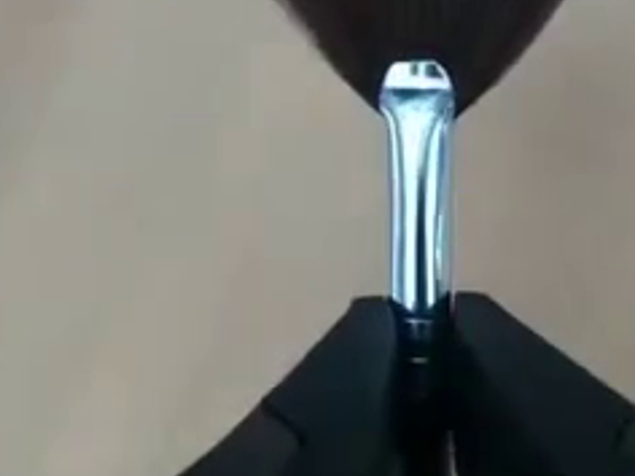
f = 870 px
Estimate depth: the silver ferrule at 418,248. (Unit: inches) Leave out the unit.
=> 3.8
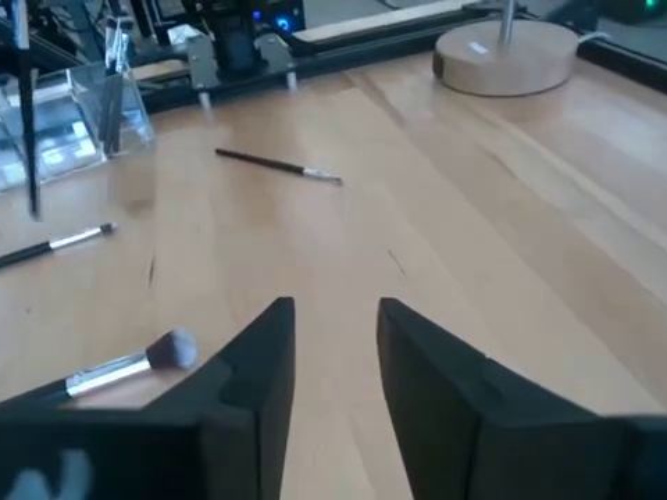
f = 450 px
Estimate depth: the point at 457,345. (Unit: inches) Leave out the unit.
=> 3.2
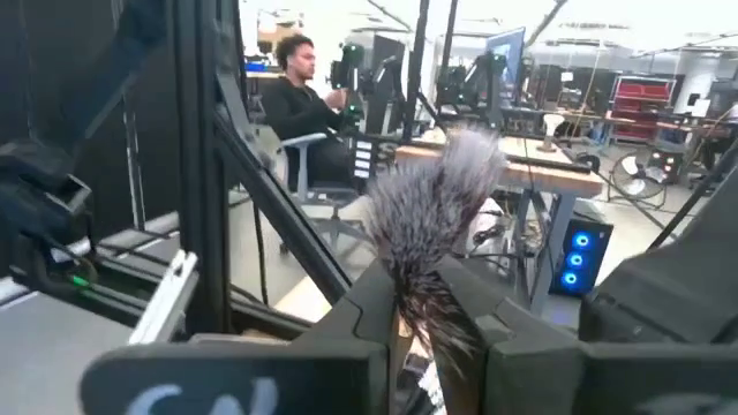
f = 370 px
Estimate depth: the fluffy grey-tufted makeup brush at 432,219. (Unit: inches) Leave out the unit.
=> 3.3
